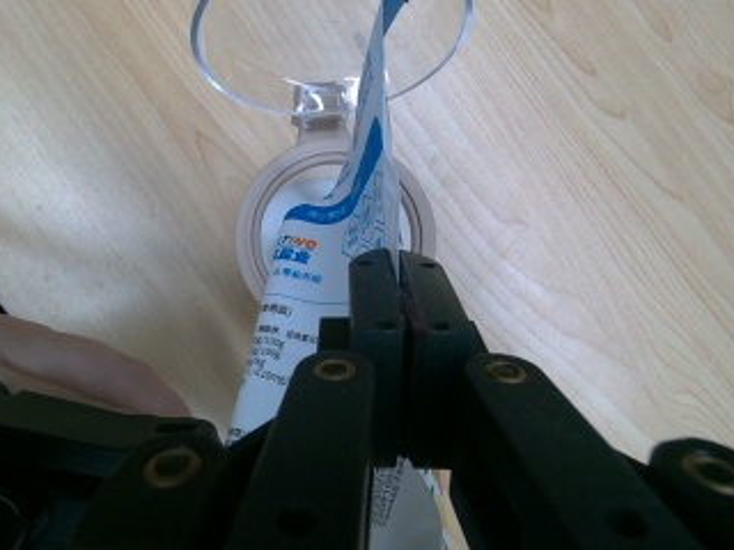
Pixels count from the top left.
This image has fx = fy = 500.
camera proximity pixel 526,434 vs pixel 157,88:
pixel 526,434
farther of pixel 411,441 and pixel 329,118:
pixel 329,118
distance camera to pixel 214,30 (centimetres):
27.9
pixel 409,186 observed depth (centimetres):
19.9
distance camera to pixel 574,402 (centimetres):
30.8
